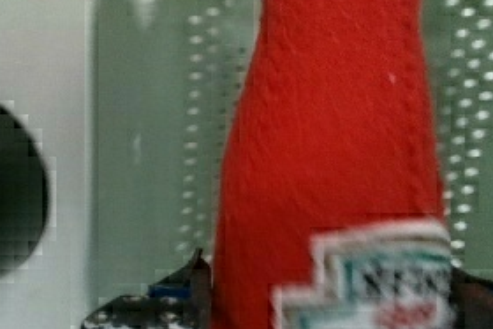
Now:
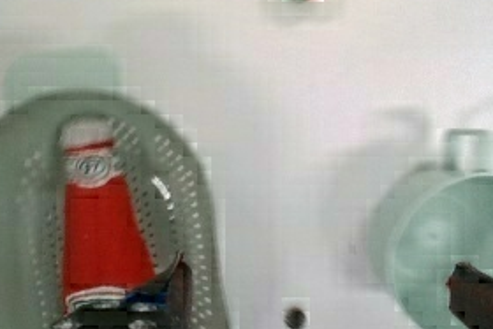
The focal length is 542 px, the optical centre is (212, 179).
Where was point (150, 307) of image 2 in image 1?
on the gripper
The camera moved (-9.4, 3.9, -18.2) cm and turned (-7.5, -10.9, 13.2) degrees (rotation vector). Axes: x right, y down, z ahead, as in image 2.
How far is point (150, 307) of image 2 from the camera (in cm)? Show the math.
Match in image 1: it moves with the camera, so can't triangulate
Estimated depth ≈ 12.3 cm
